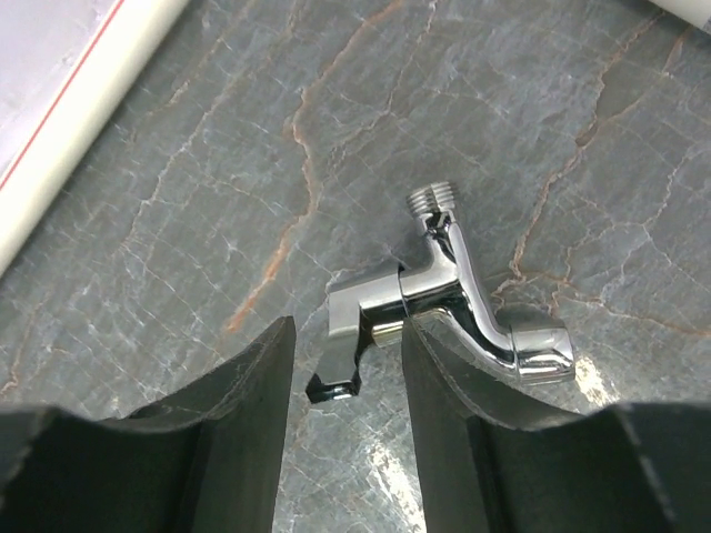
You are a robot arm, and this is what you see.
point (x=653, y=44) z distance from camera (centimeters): 15.8
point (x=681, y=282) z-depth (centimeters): 15.0
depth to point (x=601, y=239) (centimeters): 16.0
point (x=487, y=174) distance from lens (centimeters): 17.5
